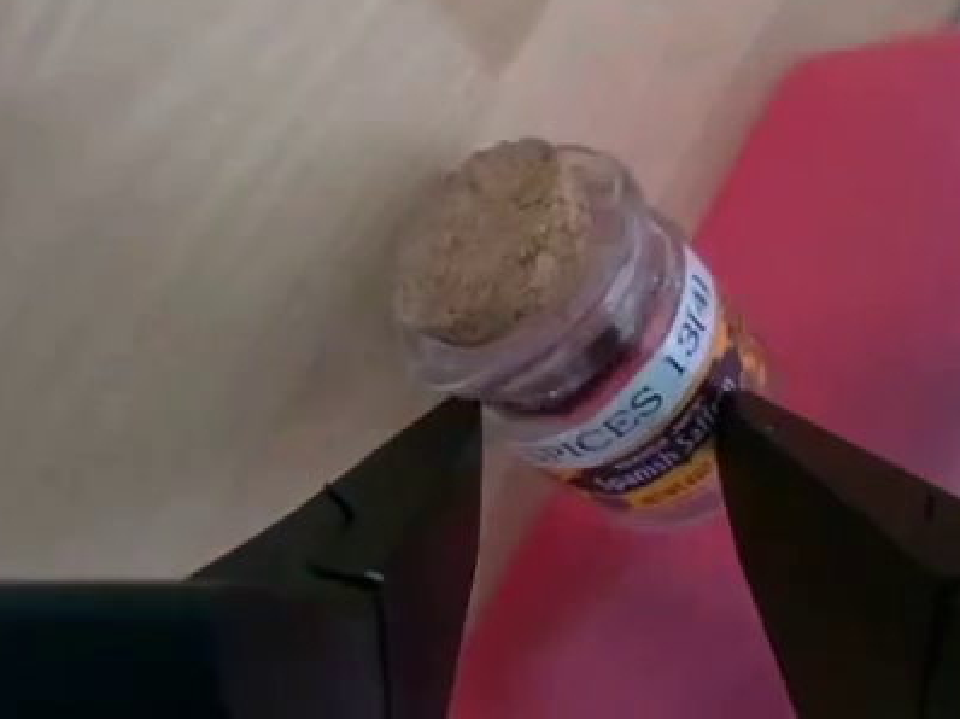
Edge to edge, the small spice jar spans 49 millimetres.
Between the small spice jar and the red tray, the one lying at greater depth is the red tray.
